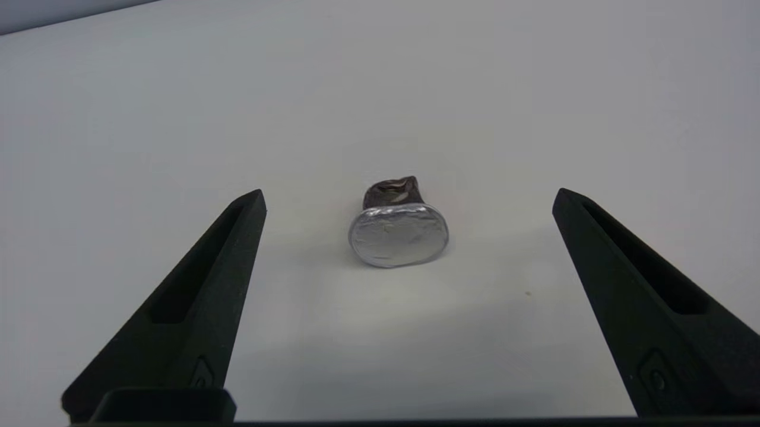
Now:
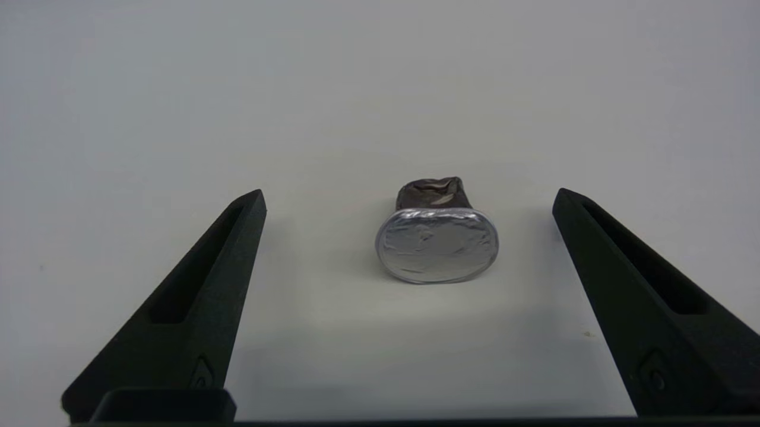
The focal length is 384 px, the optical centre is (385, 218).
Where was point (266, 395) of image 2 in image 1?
[273, 372]
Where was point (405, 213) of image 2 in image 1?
[369, 212]
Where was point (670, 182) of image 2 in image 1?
[596, 162]
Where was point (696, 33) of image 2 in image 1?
[614, 28]
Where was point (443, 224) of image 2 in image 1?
[400, 218]
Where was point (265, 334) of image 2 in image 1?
[266, 323]
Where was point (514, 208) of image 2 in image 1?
[466, 196]
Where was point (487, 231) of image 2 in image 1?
[436, 220]
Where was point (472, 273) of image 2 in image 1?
[432, 254]
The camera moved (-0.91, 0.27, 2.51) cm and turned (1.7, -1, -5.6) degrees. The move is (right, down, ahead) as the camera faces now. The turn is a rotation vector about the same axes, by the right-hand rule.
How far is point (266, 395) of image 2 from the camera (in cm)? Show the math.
Same point in image 1: (273, 372)
Lens distortion: small
With the camera's turn undone = (273, 372) rotated by (-1.7, 1, 5.6) degrees = (264, 373)
Parallax in y = 373 - 395 = -22 px
Pixels from centre = 373 - 218 = 155 px
Depth = (focal length · move down - pixels from centre · move ahead) / parallax = (384 · 0.27 - 155 · 2.51) / (-22) = (103.68 - 389.05) / (-22) = -285.37 / (-22) = 13.0 cm
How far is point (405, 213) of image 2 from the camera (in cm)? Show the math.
Same point in image 1: (369, 212)
Lens distortion: small
With the camera's turn undone = (369, 212) rotated by (-1.7, 1, 5.6) degrees = (376, 222)
Parallax in x = 376 - 405 = -29 px
Pixels from centre = 376 - 385 = -9 px
Depth = (focal length · move right - pixels from centre · move ahead) / parallax = (384 · (-0.91) - (-9) · 2.51) / (-29) = (-349.44 - (-22.59)) / (-29) = -326.85 / (-29) = 11.3 cm
